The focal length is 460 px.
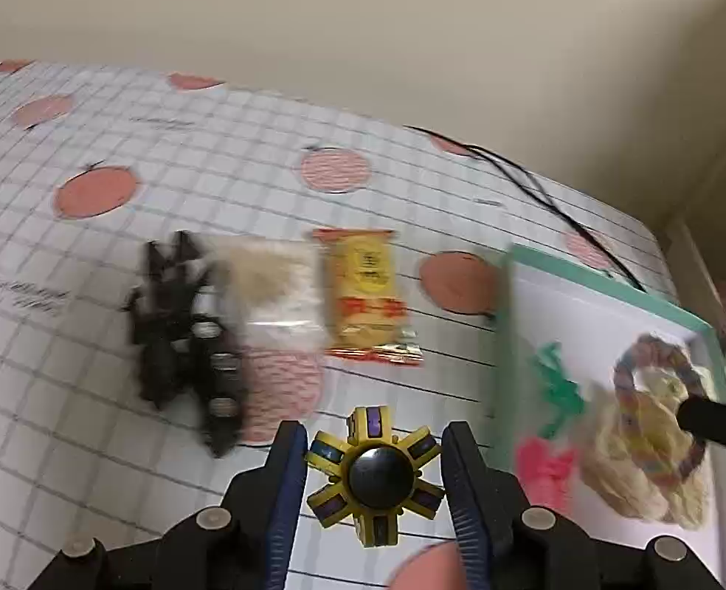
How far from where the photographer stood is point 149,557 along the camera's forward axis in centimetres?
6.8

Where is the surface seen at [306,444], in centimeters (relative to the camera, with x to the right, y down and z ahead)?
(-1.5, 3.9, 11.5)

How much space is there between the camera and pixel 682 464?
0.708 feet

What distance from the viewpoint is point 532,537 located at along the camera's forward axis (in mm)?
70

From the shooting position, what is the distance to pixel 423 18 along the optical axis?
1.407 feet

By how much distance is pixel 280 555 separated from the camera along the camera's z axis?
0.07 meters

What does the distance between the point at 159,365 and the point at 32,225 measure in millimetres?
183

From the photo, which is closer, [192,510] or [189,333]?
[192,510]

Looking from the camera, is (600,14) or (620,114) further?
(620,114)

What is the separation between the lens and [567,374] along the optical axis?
0.30 m

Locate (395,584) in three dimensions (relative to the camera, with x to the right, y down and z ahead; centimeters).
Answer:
(1.5, 14.2, 19.0)

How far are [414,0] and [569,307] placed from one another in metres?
0.36

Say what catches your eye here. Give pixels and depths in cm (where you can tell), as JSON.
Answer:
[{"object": "ring", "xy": [660, 401]}, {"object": "yellow snack packet", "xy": [368, 294], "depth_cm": 27.0}, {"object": "tray", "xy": [508, 327], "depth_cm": 27.7}]

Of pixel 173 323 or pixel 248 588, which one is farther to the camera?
pixel 173 323

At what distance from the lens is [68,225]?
0.915 ft

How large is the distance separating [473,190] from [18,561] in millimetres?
449

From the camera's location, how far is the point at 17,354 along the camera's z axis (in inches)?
8.29

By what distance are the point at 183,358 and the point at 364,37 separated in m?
0.41
